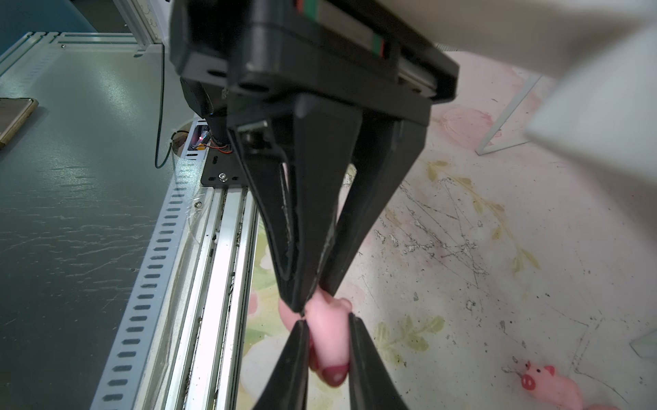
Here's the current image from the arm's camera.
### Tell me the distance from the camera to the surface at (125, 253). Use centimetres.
29.8 cm

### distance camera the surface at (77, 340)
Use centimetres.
25.0 cm

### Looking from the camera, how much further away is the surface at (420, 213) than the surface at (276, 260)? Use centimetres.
23.7 cm

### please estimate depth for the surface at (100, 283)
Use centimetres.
27.9 cm

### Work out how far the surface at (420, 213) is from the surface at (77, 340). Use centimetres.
43.7 cm

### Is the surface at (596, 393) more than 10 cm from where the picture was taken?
Yes

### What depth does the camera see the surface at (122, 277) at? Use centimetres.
28.4 cm

